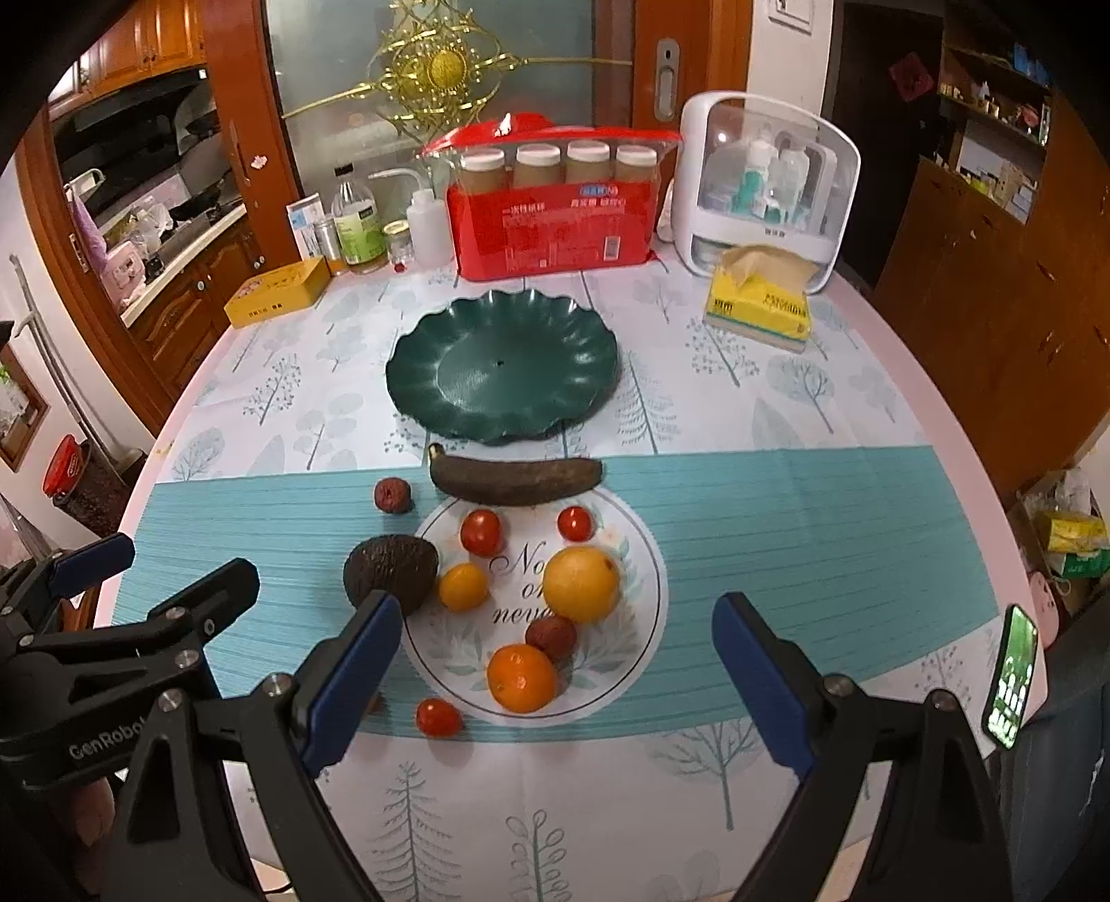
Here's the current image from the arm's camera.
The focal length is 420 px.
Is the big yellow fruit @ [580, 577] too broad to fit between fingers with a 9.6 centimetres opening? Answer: No
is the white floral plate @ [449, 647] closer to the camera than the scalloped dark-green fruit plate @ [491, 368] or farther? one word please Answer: closer
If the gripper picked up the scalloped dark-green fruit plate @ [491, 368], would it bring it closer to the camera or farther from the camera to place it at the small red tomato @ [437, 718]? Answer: closer
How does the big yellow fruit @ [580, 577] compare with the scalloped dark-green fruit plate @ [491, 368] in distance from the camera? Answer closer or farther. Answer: closer
